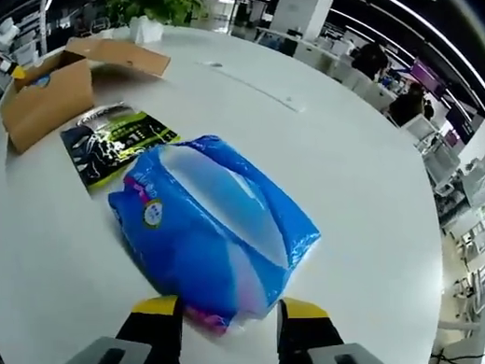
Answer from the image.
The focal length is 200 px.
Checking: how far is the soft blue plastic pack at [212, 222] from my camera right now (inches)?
It's 3.8 in away.
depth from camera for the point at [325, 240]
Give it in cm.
I'd say 18.2 cm.
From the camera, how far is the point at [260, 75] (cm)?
46.6 cm, roughly.
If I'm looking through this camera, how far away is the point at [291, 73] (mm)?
About 567 mm.
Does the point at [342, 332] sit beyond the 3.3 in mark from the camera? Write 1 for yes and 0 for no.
1
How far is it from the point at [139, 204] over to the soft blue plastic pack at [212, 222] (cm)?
Roughly 5.2 cm in a straight line.
